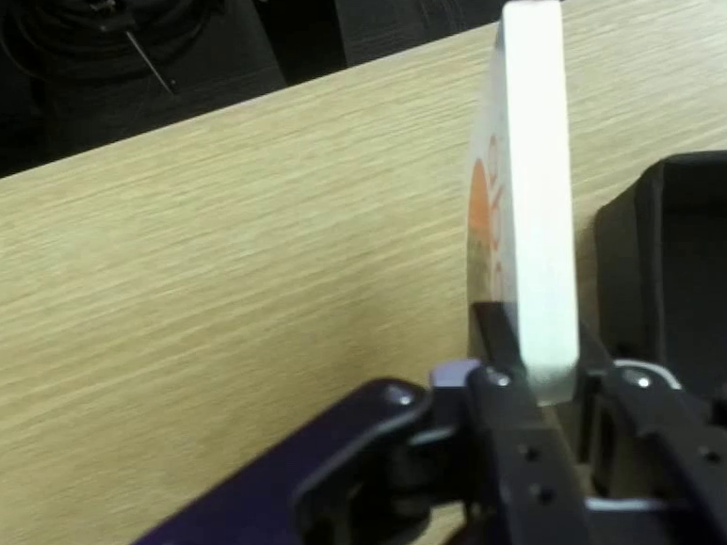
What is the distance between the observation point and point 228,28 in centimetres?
118.4

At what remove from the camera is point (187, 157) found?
30.0cm

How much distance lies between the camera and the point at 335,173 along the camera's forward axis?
29.5 cm

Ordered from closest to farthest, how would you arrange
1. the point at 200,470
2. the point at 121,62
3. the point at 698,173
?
the point at 698,173, the point at 200,470, the point at 121,62

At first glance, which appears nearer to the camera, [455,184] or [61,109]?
[455,184]

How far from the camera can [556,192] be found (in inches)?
5.56

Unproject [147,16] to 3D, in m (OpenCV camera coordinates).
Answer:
(-0.167, -0.199, 0.546)

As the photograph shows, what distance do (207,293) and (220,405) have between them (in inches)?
1.82

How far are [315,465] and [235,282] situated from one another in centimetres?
19.5

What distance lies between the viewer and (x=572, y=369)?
140 millimetres

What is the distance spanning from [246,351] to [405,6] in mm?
1028

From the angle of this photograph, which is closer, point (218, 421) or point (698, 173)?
point (698, 173)

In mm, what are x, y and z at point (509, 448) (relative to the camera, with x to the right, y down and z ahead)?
(21, 25, 98)

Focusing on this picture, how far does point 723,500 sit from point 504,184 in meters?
0.08

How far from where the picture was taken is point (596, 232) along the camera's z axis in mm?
273

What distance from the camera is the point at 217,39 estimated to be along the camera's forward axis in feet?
3.88

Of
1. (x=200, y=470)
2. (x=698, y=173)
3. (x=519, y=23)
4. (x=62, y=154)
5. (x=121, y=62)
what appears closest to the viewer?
(x=519, y=23)

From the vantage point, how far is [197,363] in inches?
11.30

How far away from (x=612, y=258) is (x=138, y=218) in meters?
0.19

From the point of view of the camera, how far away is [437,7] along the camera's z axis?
1.18 m

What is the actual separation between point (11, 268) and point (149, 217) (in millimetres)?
60

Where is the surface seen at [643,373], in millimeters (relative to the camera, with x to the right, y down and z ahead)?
(53, 19, 128)

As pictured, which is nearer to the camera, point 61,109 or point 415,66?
point 415,66
